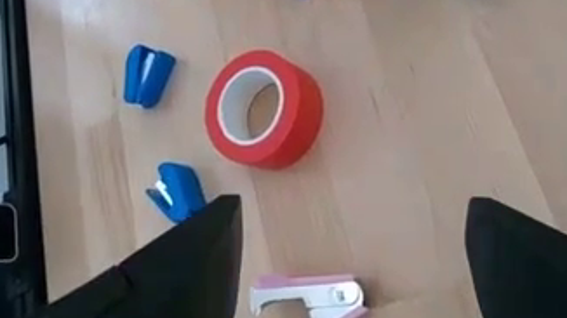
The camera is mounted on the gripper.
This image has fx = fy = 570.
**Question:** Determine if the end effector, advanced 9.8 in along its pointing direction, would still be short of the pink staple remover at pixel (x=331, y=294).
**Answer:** No.

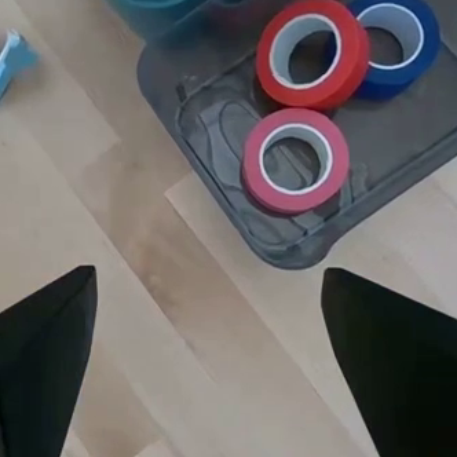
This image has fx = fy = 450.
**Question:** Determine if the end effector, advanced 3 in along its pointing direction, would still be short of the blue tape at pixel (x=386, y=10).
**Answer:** Yes.

